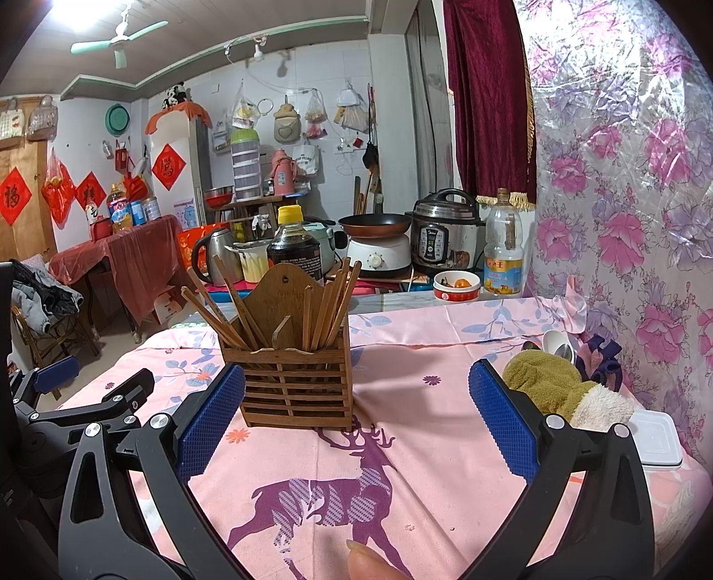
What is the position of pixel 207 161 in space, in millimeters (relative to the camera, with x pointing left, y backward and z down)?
(1428, -2145, -1180)

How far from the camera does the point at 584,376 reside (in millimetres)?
254

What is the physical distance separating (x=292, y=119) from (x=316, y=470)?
8.162ft

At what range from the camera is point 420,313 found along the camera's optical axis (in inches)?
22.93

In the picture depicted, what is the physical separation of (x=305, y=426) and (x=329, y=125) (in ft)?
7.812

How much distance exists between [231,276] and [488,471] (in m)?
1.043

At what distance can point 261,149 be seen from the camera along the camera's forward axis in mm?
2146

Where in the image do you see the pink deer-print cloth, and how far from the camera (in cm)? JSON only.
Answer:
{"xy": [401, 491], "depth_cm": 20.6}

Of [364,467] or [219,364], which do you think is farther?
[219,364]

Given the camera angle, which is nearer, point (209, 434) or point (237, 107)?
point (209, 434)

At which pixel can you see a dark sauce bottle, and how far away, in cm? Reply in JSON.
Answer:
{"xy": [292, 245], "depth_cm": 34.6}

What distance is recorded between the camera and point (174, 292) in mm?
1851

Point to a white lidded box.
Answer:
[660,440]

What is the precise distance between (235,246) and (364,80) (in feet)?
6.415

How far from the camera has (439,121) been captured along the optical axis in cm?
192.1

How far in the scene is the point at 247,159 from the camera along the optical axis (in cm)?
188.5

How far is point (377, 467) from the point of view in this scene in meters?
0.240

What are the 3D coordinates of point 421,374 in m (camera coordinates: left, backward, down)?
(-0.098, -0.394, 0.136)

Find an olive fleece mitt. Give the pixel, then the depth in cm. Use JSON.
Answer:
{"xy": [548, 388], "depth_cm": 24.8}

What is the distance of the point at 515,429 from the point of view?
0.208 ft

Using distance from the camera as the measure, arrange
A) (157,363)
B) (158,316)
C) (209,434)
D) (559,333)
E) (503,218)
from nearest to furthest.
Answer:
1. (209,434)
2. (559,333)
3. (157,363)
4. (503,218)
5. (158,316)
